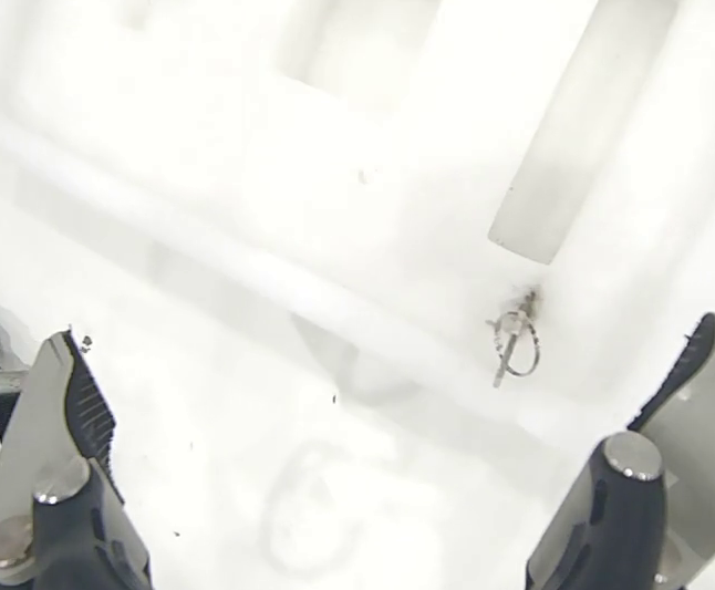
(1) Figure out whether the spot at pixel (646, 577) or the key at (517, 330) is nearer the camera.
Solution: The spot at pixel (646, 577), I think.
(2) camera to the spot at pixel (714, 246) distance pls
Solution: Around 18.6 cm.
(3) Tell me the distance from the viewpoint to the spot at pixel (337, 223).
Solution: It's about 19.4 cm away.
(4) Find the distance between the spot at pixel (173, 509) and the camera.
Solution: Approximately 26.4 cm.
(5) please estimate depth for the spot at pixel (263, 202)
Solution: The spot at pixel (263, 202) sits about 20.2 cm away.
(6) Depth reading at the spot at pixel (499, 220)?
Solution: Roughly 17.9 cm.
